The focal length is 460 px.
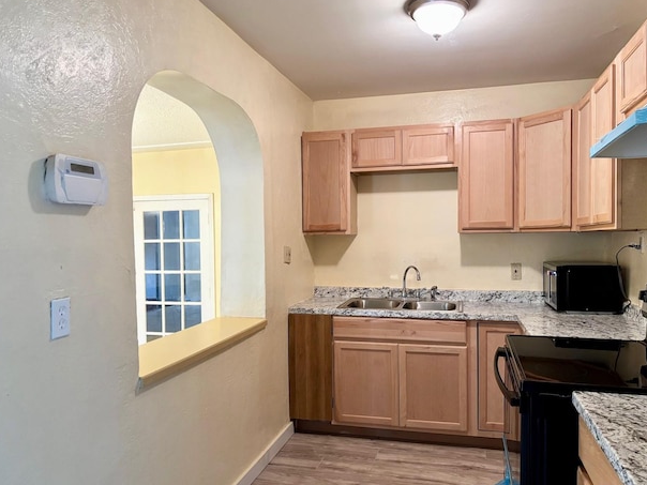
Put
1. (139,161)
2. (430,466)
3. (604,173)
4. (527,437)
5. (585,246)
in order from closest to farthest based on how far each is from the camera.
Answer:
1. (527,437)
2. (604,173)
3. (430,466)
4. (585,246)
5. (139,161)

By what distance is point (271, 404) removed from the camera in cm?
289

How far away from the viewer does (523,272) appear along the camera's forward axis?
3.40 meters

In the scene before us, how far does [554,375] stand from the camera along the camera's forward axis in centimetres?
152

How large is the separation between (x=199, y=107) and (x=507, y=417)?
6.99 ft

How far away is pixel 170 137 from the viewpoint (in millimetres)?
4453

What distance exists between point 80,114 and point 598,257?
129 inches

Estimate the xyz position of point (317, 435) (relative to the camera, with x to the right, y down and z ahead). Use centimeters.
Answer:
(-4, 134, 322)

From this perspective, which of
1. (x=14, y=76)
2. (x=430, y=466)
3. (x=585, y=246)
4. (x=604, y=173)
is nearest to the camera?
(x=14, y=76)

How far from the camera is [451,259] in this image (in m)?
3.53

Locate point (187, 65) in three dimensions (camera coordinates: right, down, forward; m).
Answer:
(-0.59, -0.77, 2.02)

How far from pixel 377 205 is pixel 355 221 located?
225 millimetres

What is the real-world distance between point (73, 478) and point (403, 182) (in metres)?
2.86

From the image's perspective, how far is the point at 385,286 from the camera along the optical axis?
144 inches

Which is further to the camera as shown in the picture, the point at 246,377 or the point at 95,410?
the point at 246,377

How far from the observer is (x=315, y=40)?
2542mm

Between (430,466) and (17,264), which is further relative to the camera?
(430,466)

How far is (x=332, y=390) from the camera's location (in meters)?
3.16

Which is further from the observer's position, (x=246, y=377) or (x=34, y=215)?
(x=246, y=377)

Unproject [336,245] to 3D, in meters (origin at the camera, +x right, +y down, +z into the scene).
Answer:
(0.11, 0.03, 3.77)

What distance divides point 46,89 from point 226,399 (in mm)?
1608

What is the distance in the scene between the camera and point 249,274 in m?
2.80

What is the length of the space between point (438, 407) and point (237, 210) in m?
1.79
